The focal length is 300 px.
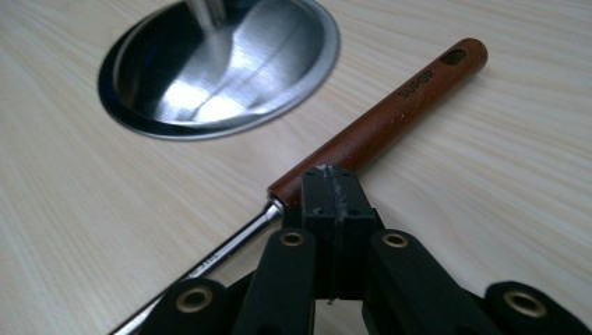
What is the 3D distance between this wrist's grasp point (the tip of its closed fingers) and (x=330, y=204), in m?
0.033

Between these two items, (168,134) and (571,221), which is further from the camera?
(168,134)

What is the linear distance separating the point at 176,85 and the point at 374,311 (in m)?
0.151

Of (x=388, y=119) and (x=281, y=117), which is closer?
(x=388, y=119)

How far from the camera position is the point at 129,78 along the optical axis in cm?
17.6

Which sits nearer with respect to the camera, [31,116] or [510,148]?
[510,148]

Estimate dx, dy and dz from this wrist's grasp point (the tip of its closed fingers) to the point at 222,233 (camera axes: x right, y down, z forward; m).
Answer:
(-0.037, 0.018, 0.007)

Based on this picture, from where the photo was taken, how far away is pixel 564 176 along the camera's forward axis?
4.63 inches

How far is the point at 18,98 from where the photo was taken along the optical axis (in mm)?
181

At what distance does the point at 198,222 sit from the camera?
123 mm

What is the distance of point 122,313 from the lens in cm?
10.7

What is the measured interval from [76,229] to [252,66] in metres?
0.116

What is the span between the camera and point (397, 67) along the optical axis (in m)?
0.162

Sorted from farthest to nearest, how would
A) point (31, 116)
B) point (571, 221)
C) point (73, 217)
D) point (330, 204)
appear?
point (31, 116), point (73, 217), point (571, 221), point (330, 204)

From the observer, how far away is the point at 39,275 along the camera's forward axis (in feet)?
0.386

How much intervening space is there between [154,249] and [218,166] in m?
0.043

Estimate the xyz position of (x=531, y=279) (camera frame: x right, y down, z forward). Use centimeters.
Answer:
(7.8, 3.7, 9.9)

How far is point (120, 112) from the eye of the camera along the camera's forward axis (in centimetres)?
16.2

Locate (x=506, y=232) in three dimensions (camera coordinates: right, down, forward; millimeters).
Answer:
(76, 23, 108)

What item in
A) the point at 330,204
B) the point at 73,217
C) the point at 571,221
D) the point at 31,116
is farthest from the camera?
the point at 31,116

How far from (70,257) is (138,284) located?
0.034 meters

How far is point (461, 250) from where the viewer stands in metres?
0.107

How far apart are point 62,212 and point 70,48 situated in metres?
0.136

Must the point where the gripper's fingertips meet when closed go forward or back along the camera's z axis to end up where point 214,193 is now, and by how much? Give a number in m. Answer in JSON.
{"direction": "forward", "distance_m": 0.018}

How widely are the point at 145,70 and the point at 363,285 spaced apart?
6.69 inches

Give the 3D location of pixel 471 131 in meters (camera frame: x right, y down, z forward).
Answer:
(0.078, -0.016, 0.134)

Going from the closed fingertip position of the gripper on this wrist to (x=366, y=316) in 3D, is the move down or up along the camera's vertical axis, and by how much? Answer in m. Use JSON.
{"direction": "down", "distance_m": 0.029}
